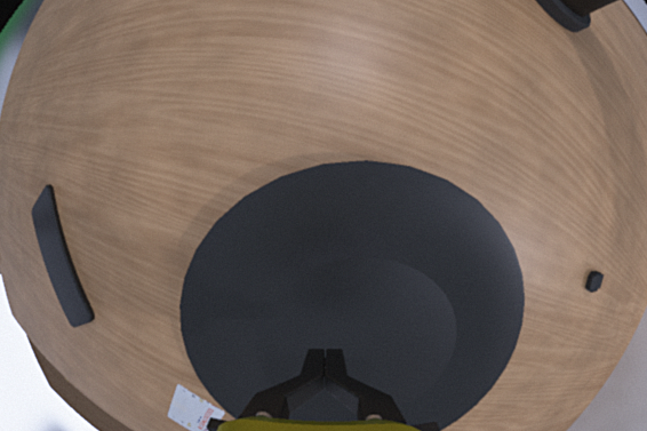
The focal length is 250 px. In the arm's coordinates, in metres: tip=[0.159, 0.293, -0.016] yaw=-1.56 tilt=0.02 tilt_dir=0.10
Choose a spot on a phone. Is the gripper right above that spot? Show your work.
Phone: pixel (62, 260)
Spot straight below the gripper: (327, 321)
Gap right in the picture ~ -0.275 m
Gap up in the picture ~ 0.040 m
Picture right, in the arm's axes = (cos(yaw), sin(yaw)) = (cos(-1.56), sin(-1.56)) = (0.011, -1.000)
Picture up, in the arm's axes = (-sin(yaw), cos(yaw)) = (1.000, 0.011)
Move = gap right * picture right + gap up * picture up = -0.275 * (0.011, -1.000) + 0.040 * (1.000, 0.011) = (0.037, 0.275) m
Goal = tip + move = (0.159, 0.293) + (0.037, 0.275) = (0.196, 0.568) m
Distance to move = sqrt(0.037**2 + 0.275**2) = 0.277 m
Lined up (within 0.02 m)? 0.277 >= 0.02, so no
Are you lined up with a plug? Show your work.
Plug: pixel (593, 281)
Spot straight below the gripper: (327, 321)
Gap right in the picture ~ 0.253 m
Gap up in the picture ~ 0.015 m
Picture right, in the arm's axes = (cos(yaw), sin(yaw)) = (cos(-1.56), sin(-1.56)) = (0.011, -1.000)
Picture up, in the arm's axes = (-sin(yaw), cos(yaw)) = (1.000, 0.011)
Move = gap right * picture right + gap up * picture up = 0.253 * (0.011, -1.000) + 0.015 * (1.000, 0.011) = (0.018, -0.253) m
Goal = tip + move = (0.159, 0.293) + (0.018, -0.253) = (0.177, 0.040) m
Distance to move = sqrt(0.018**2 + (-0.253)**2) = 0.254 m
Lined up (within 0.02 m)? 0.254 >= 0.02, so no
